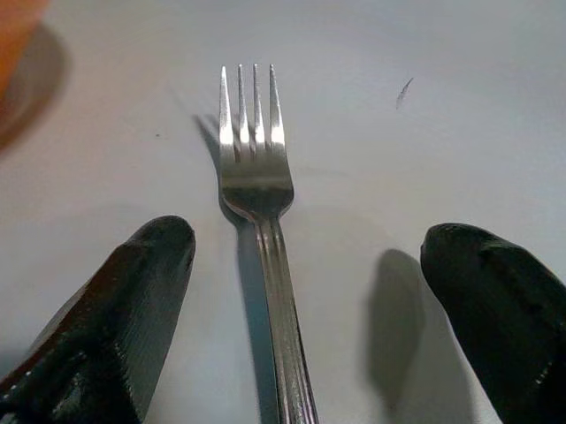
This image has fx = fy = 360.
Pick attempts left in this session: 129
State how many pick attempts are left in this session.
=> 129 pick attempts
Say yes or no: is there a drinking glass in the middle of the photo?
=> No, there isn't.
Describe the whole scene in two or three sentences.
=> A metal fork lies on a pale, smooth surface with its tines pointing away from the camera. Two dark gripper fingers reach in from the lower left and lower right, one on each side of the fork. Part of a blurry orange object shows in the upper left corner, and there is a small dark mark on the surface at the upper right.
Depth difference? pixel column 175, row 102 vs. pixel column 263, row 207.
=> around 0.036 metres
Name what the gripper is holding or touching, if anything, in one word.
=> Nothing
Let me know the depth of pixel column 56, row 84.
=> around 0.145 metres
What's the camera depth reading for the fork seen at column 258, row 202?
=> around 0.110 metres
